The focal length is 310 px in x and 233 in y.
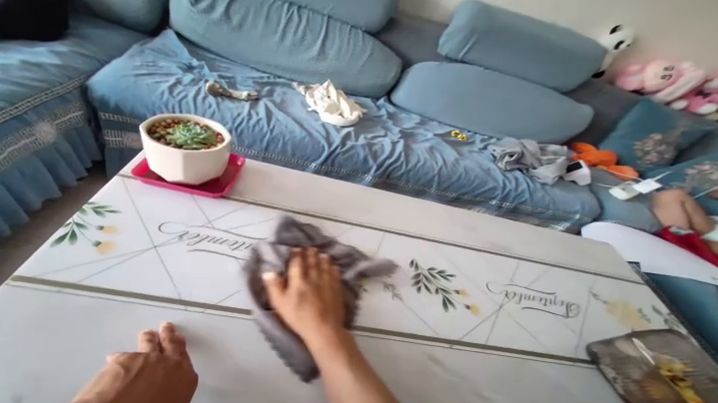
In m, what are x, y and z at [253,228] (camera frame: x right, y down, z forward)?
(-0.180, 0.061, 0.506)

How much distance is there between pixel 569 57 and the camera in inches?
56.73

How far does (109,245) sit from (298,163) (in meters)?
0.690

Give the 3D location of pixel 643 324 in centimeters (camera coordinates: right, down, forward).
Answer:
(60.0, 35.4, 74.0)

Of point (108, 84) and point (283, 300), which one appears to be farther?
point (108, 84)

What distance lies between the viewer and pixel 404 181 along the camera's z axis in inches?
43.02

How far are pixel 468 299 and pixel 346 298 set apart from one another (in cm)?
25.4

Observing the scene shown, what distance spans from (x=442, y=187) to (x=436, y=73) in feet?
2.260

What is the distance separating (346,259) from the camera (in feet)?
1.702

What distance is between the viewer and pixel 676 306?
1083 millimetres

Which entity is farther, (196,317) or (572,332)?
(572,332)

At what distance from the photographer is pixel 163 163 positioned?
47.0 centimetres

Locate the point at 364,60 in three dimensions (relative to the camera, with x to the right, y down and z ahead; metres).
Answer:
(0.009, -0.699, 1.292)

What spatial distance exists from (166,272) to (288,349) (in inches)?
8.56

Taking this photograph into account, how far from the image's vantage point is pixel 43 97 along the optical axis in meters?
0.677

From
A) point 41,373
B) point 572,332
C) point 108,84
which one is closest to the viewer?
point 41,373

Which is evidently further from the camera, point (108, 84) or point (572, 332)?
point (108, 84)

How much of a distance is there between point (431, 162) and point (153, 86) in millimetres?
900

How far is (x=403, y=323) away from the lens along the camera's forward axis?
471 mm

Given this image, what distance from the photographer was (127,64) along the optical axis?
2.945 ft

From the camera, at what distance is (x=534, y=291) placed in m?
0.677

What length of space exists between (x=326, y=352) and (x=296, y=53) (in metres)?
1.289

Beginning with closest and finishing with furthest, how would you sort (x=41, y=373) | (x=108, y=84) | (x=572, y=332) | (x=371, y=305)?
(x=41, y=373) → (x=371, y=305) → (x=572, y=332) → (x=108, y=84)
